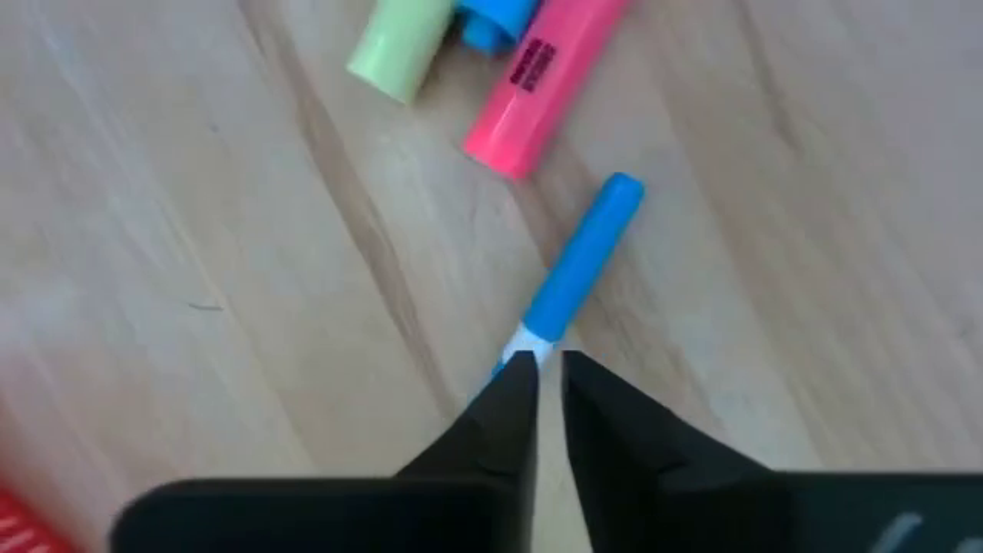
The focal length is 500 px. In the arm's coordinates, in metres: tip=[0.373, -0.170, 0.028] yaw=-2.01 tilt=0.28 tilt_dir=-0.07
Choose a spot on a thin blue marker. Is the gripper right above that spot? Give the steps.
Thin blue marker: at (572, 278)
Where the gripper would land: (542, 345)
Error right in the image ≈ 0.008 m
Error up in the image ≈ 0.018 m
Image right, in the arm's axes = (cos(yaw), sin(yaw)) = (cos(-2.01), sin(-2.01)) = (-0.425, -0.905)
Image up, in the arm's axes = (-sin(yaw), cos(yaw)) = (0.905, -0.425)
Move = error right × image right + error up × image up = 0.008 × (-0.425, -0.905) + 0.018 × (0.905, -0.425) = (0.013, -0.015) m
Goal = tip + move = (0.373, -0.170) + (0.013, -0.015) = (0.386, -0.185) m
Distance to move = √(0.013² + (-0.015)²) = 0.01985 m
Lined up (within 0.02 m)? 0.01985 < 0.02, so yes
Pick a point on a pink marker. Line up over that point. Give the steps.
Pink marker: at (572, 29)
Where the gripper would land: (542, 345)
Error right in the image ≈ 0.007 m
Error up in the image ≈ 0.079 m
Image right, in the arm's axes = (cos(yaw), sin(yaw)) = (cos(-2.01), sin(-2.01)) = (-0.425, -0.905)
Image up, in the arm's axes = (-sin(yaw), cos(yaw)) = (0.905, -0.425)
Move = error right × image right + error up × image up = 0.007 × (-0.425, -0.905) + 0.079 × (0.905, -0.425) = (0.069, -0.040) m
Goal = tip + move = (0.373, -0.170) + (0.069, -0.040) = (0.442, -0.210) m
Distance to move = √(0.069² + (-0.040)²) = 0.080 m
Lined up before the move (within 0.02 m)? 0.080 ≥ 0.02, so no
